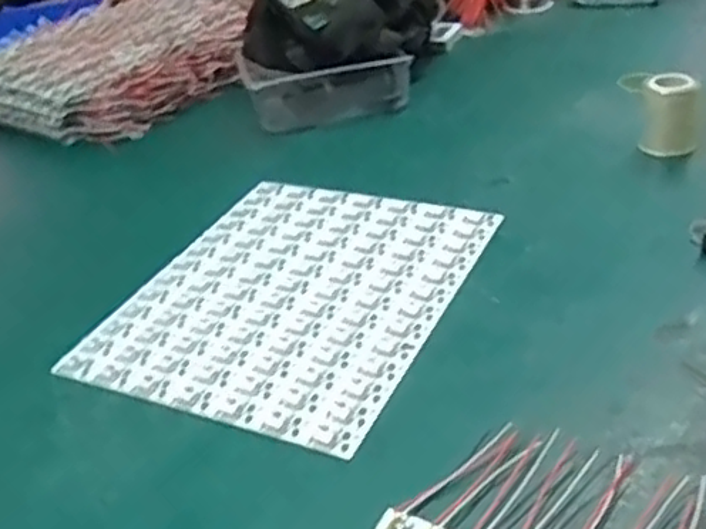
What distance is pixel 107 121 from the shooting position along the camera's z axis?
95.2 cm

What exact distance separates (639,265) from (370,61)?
1.336 ft

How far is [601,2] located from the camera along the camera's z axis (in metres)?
1.143

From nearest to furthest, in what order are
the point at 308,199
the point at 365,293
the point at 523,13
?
the point at 365,293
the point at 308,199
the point at 523,13

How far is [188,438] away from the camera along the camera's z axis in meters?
0.527

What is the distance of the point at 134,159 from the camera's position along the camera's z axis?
0.907 meters

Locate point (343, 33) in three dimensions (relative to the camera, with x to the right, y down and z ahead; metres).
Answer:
(-0.010, -0.258, 0.926)

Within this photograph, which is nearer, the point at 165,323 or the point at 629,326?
the point at 629,326

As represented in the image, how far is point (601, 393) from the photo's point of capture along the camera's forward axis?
51.8 centimetres

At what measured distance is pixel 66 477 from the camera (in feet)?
1.688

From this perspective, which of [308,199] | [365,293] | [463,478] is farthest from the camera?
[308,199]

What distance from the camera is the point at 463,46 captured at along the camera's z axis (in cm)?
108.2

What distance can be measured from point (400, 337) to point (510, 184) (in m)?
0.235

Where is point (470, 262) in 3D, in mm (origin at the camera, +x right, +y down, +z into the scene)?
(94, -2, 660)

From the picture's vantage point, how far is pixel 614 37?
1.092 m

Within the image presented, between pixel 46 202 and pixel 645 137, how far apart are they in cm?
60.0

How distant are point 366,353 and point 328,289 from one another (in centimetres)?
9.0

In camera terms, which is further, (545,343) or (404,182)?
(404,182)

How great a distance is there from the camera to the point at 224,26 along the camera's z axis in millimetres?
1059

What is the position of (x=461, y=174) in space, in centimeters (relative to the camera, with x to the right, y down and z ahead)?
(10.4, -8.7, 79.3)

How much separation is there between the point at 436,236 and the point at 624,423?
0.804 ft

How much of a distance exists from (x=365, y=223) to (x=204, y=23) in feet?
1.589

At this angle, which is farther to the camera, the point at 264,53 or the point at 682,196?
the point at 264,53
